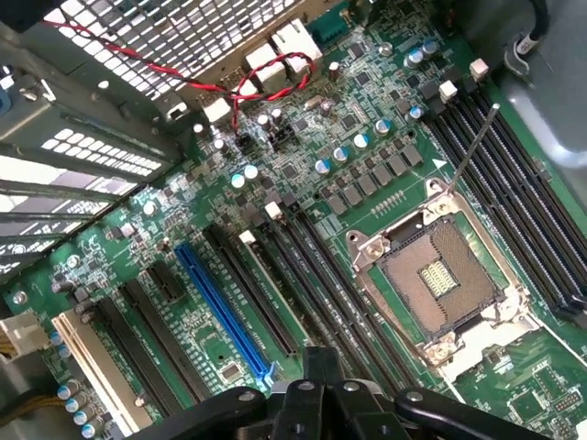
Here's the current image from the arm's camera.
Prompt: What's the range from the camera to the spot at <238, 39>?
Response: ~178 mm.

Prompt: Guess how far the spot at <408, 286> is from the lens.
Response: ~211 mm.

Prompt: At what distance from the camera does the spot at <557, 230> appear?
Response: ~205 mm.

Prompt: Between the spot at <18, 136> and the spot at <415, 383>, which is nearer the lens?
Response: The spot at <18, 136>.

